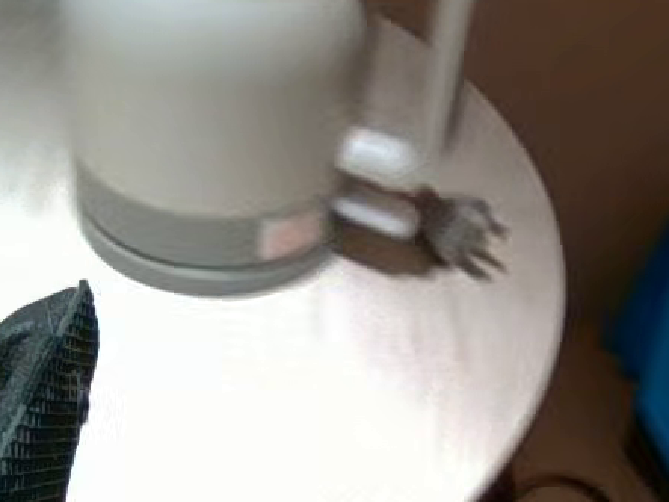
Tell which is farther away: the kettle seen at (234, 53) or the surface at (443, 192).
the surface at (443, 192)
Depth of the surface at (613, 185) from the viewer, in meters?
0.907 m
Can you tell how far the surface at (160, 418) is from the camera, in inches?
16.5 in
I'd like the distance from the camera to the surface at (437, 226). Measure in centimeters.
48.2 cm
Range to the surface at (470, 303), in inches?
18.8 in
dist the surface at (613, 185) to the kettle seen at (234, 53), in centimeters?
59.7 cm
